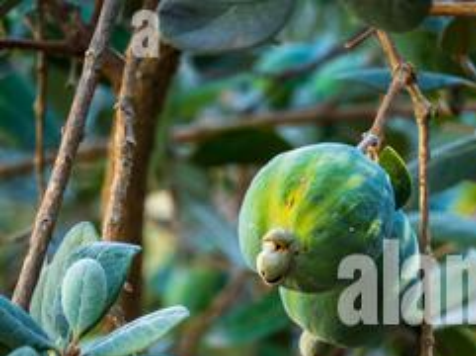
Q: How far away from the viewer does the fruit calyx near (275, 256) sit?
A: ~60.1 centimeters.
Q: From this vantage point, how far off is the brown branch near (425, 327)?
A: ~64.2 centimeters.
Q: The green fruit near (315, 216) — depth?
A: ~61.1 centimeters.
